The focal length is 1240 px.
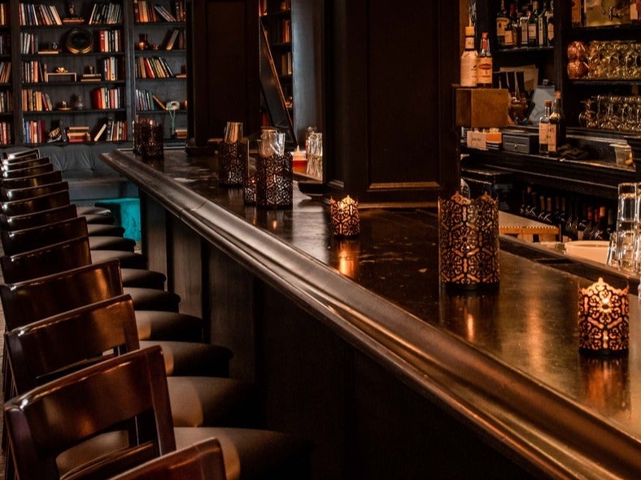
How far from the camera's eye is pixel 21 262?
3.46 meters

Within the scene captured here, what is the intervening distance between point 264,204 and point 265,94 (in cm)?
282

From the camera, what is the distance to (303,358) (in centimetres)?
387

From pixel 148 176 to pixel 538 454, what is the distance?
504 centimetres

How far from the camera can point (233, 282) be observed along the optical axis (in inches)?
197

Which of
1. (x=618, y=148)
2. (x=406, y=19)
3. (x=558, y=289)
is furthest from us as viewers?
(x=618, y=148)

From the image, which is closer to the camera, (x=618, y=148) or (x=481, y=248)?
(x=481, y=248)

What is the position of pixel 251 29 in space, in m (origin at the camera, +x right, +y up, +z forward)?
(-0.44, 1.34, 7.85)

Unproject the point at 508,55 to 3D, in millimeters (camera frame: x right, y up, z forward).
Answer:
(1282, 1256, 8375)

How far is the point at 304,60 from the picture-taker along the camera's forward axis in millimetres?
7990

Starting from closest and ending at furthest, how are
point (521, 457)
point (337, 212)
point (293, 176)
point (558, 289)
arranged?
1. point (521, 457)
2. point (558, 289)
3. point (337, 212)
4. point (293, 176)

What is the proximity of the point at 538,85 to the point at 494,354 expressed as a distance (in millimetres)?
6346

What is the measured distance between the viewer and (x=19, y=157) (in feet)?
25.0

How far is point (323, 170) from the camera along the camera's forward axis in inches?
193

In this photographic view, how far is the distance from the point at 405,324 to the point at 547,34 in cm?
559

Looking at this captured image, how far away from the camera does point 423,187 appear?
4.53m

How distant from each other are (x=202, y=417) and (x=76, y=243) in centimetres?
82

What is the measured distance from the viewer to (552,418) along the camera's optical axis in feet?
5.66

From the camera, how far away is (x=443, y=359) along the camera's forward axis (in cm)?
215

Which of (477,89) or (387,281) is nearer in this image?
(387,281)

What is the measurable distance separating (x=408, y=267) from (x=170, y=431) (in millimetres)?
940

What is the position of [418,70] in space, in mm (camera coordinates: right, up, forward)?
(357, 618, 4491)

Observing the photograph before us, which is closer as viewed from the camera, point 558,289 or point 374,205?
point 558,289
